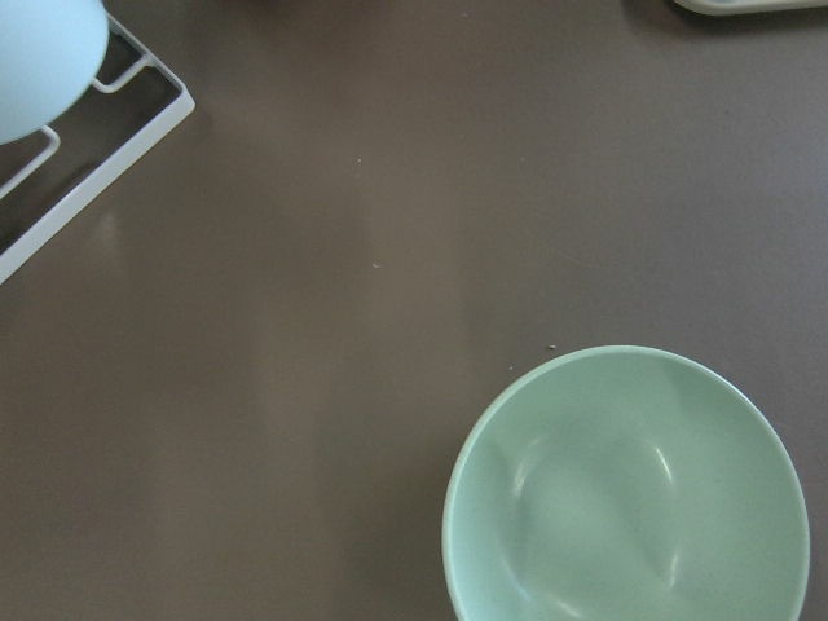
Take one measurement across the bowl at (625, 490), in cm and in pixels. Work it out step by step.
Real size ≈ 13.0 cm
Edges: (450, 483), (798, 483)
Size in pixels = 798 - 450 = 348 px
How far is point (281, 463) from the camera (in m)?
0.264
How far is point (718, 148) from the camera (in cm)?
30.3
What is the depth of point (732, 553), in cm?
24.0
